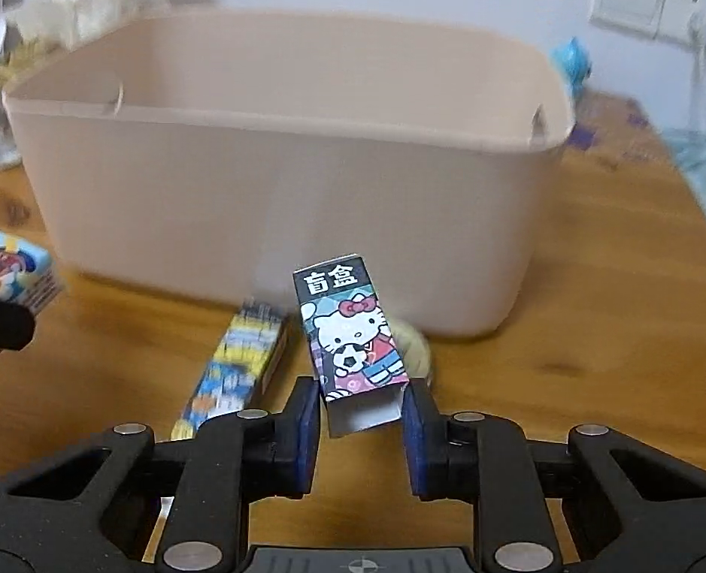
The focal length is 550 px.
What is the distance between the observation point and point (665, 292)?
330 millimetres

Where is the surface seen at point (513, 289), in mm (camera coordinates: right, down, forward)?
(79, 2, 271)

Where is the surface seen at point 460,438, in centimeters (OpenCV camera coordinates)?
(2.0, 2.8, 10.2)

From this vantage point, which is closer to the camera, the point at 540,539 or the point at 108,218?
the point at 540,539

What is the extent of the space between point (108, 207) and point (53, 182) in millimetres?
38

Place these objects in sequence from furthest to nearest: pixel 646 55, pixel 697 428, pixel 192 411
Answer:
pixel 646 55 → pixel 697 428 → pixel 192 411

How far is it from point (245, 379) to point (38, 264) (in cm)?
10.2

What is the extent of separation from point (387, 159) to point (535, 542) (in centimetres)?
17.0

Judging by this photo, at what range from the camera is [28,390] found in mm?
254

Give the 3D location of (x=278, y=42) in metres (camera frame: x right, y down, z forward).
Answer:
(-0.055, -0.178, 0.384)

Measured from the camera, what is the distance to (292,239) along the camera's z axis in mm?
247

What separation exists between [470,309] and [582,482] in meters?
0.187

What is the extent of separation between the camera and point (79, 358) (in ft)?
0.898

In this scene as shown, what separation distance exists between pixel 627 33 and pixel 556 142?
504 mm

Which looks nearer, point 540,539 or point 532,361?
point 540,539

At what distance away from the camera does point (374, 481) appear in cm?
23.0

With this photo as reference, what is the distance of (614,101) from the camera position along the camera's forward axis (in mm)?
600

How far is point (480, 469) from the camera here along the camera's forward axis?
0.081 m

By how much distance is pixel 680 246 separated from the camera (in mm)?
371

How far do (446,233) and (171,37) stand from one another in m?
0.289

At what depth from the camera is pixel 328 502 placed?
8.72 inches

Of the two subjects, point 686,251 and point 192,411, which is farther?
point 686,251

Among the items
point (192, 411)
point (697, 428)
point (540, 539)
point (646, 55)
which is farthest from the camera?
point (646, 55)
